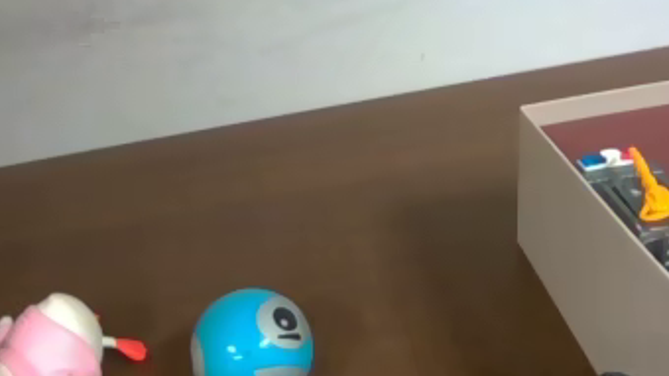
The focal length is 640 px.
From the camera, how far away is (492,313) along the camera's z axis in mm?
357

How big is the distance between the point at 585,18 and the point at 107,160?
475mm

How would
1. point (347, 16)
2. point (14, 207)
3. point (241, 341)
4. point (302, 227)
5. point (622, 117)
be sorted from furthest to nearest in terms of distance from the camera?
point (347, 16) → point (14, 207) → point (302, 227) → point (622, 117) → point (241, 341)

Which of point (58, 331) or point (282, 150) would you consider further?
point (282, 150)

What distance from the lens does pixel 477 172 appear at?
0.488 meters

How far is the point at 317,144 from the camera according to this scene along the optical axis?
56.5 cm

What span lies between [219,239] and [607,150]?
258 millimetres

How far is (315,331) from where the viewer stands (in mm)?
362

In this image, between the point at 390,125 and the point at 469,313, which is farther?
the point at 390,125

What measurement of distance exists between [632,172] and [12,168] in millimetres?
551

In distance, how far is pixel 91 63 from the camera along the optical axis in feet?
1.911

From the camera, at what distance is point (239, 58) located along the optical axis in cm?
59.8

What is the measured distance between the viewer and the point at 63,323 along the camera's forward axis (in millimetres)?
324

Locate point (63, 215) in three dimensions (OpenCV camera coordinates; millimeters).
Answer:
(-226, 23, 517)

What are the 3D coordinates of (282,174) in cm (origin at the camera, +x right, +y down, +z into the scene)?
(-4.4, -1.1, 52.7)

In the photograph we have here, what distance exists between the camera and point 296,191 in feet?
1.634

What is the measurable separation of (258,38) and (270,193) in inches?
6.73

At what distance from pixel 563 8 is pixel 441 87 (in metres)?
0.133

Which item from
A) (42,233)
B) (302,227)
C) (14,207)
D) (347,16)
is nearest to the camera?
(302,227)

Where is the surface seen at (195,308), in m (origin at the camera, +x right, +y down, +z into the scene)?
(-0.087, 0.075, 0.392)

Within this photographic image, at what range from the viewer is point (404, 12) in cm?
59.7

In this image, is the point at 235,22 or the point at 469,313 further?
the point at 235,22

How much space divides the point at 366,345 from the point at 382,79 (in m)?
0.339
